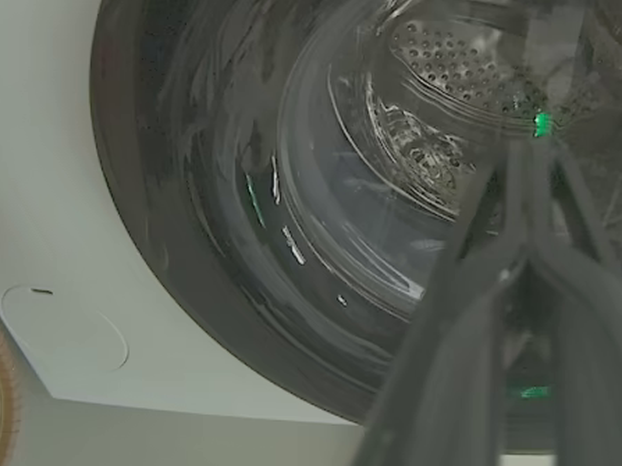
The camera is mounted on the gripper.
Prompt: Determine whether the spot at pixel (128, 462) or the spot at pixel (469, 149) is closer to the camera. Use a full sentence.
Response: Comparing how far the spot at pixel (128, 462) and the spot at pixel (469, 149) are from the camera, the nearer is the spot at pixel (469, 149).

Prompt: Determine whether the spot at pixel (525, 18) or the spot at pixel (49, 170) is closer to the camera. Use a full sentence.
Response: Comparing how far the spot at pixel (525, 18) and the spot at pixel (49, 170) are from the camera, the nearer is the spot at pixel (525, 18).

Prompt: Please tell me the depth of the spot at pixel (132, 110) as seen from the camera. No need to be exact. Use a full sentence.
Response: The spot at pixel (132, 110) has a depth from the camera of 46 centimeters.

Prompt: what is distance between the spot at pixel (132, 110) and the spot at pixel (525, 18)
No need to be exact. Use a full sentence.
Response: Between the spot at pixel (132, 110) and the spot at pixel (525, 18), the distance is 24 centimeters.

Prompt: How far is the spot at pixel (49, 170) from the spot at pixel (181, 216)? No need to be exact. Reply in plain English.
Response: Straight-line distance, the spot at pixel (49, 170) to the spot at pixel (181, 216): 13 centimeters.

